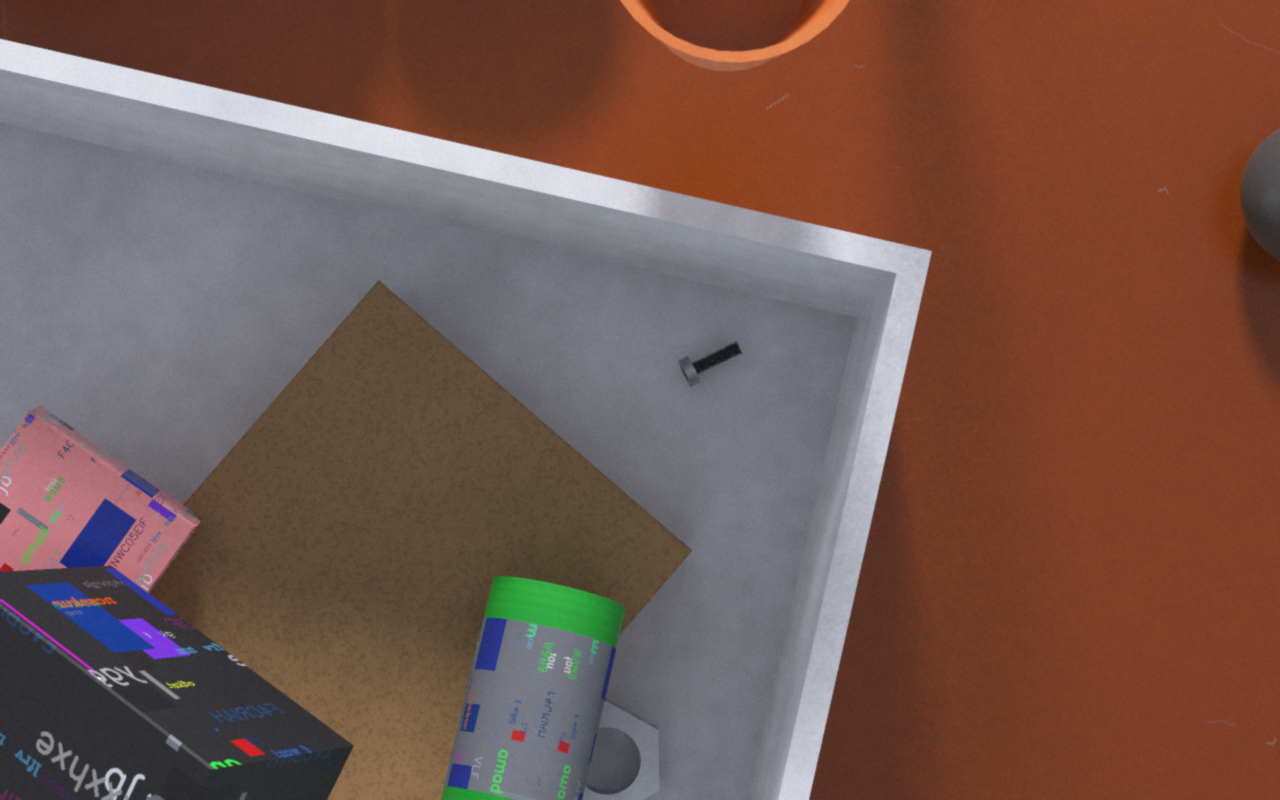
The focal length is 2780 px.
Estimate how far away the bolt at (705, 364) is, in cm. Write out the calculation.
Actual size ≈ 2.4 cm
Endpoints: (683, 374), (740, 349)
Apparent size = √((740 - 683)² + (374 - 349)²) = 62 px
Depth = focal length · actual size / apparent size = 2780 · 2.4 / 62 = 107.6 cm
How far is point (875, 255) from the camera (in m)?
0.898
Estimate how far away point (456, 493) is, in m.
1.017
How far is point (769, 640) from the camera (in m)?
1.058
